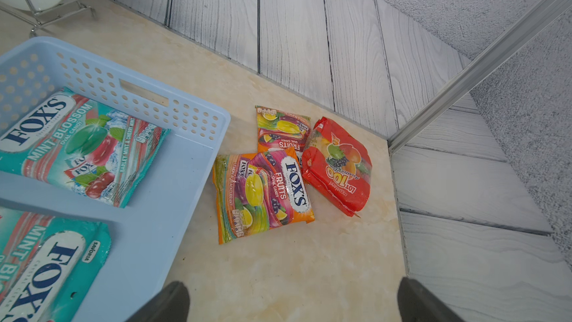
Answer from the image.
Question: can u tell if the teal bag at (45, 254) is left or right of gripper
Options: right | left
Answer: left

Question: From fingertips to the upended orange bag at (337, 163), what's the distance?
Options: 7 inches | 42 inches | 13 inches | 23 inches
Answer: 13 inches

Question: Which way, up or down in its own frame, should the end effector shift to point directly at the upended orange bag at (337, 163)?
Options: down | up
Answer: down

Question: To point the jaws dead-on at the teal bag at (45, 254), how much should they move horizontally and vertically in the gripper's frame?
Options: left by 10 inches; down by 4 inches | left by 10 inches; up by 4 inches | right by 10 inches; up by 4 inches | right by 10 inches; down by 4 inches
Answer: left by 10 inches; down by 4 inches

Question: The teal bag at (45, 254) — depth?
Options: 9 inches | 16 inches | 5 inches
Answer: 9 inches

